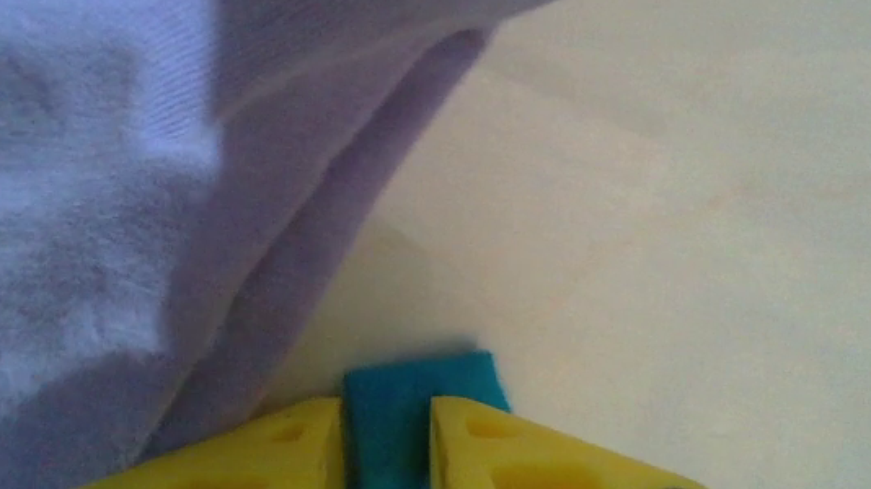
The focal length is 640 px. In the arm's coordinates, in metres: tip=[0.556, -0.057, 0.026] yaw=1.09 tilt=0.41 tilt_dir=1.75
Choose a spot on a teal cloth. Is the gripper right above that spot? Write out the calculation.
Teal cloth: pixel (406, 427)
Where the gripper would land: (385, 430)
Offset right in the picture ≈ 0.002 m
Offset up in the picture ≈ 0.003 m
Picture right, in the arm's axes = (cos(yaw), sin(yaw)) = (cos(1.09), sin(1.09)) = (0.462, 0.887)
Picture up, in the arm's axes = (-sin(yaw), cos(yaw)) = (-0.887, 0.462)
Move = offset right × picture right + offset up × picture up = 0.002 × (0.462, 0.887) + 0.003 × (-0.887, 0.462) = (-0.002, 0.003) m
New position = tip + move = (0.556, -0.057) + (-0.002, 0.003) = (0.554, -0.054) m
Length of the move = √((-0.002)² + 0.003²) = 0.004 m
Lined up (within 0.02 m)? 0.004 < 0.02, so yes
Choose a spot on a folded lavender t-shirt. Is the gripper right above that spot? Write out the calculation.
Folded lavender t-shirt: pixel (80, 127)
Where the gripper would land: (385, 430)
Offset right in the picture ≈ -0.034 m
Offset up in the picture ≈ 0.048 m
Picture right, in the arm's axes = (cos(yaw), sin(yaw)) = (cos(1.09), sin(1.09)) = (0.462, 0.887)
Picture up, in the arm's axes = (-sin(yaw), cos(yaw)) = (-0.887, 0.462)
Move = offset right × picture right + offset up × picture up = -0.034 × (0.462, 0.887) + 0.048 × (-0.887, 0.462) = (-0.058, -0.008) m
New position = tip + move = (0.556, -0.057) + (-0.058, -0.008) = (0.498, -0.065) m
Length of the move = √((-0.058)² + (-0.008)²) = 0.059 m
Lined up (within 0.02 m)? 0.059 ≥ 0.02, so no
